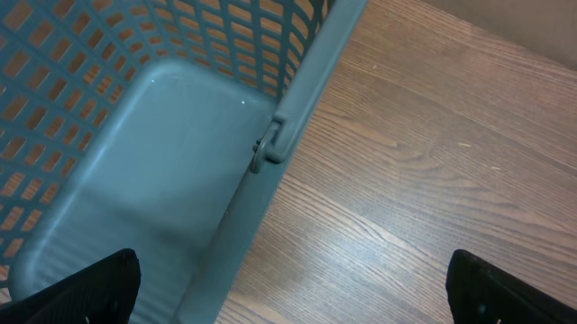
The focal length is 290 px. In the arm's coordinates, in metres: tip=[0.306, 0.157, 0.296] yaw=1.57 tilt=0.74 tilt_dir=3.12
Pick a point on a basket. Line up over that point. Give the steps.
Basket: at (160, 90)
Where the gripper would land: (282, 252)
Offset right in the picture ≈ -0.179 m
Offset up in the picture ≈ 0.220 m
Picture right, in the arm's axes = (cos(yaw), sin(yaw)) = (cos(1.57), sin(1.57)) = (0.001, 1.000)
Picture up, in the arm's axes = (-sin(yaw), cos(yaw)) = (-1.000, 0.001)
Move = offset right · picture right + offset up · picture up = -0.179 · (0.001, 1.000) + 0.220 · (-1.000, 0.001) = (-0.220, -0.179) m
New position = tip + move = (0.306, 0.157) + (-0.220, -0.179) = (0.086, -0.022) m
Distance to move = √((-0.220)² + (-0.179)²) = 0.284 m
Lined up already (within 0.02 m)? 0.284 ≥ 0.02, so no
